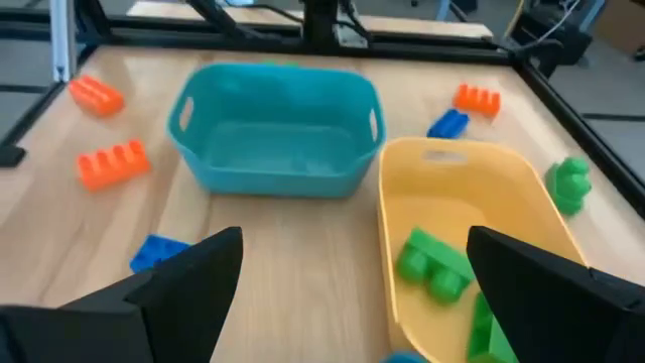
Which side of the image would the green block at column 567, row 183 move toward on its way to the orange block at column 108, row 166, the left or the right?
left
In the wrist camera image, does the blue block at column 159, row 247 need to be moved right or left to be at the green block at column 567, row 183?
right
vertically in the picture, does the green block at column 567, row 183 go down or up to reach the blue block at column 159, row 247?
down
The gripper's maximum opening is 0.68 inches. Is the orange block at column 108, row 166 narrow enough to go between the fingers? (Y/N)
N
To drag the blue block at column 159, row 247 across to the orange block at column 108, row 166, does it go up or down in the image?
up
